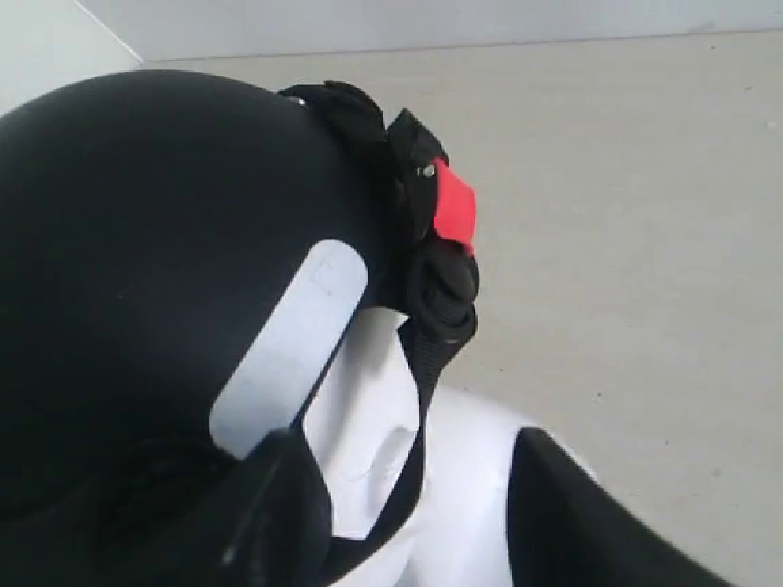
Please find the distance between the black strap at <449, 315> and the gripper's fingertips. Answer in m.
Answer:
0.092
